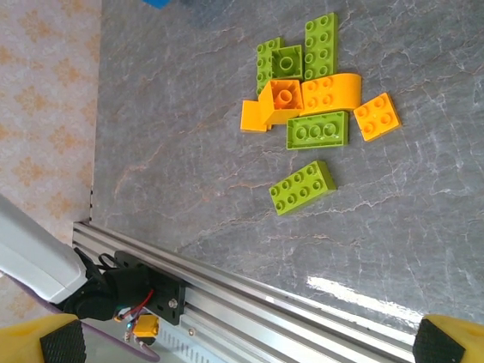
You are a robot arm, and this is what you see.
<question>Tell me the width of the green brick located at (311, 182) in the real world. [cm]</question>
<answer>3 centimeters.</answer>
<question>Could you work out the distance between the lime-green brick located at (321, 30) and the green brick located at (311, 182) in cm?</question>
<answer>15 centimeters.</answer>
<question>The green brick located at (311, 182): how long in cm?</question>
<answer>7 centimeters.</answer>
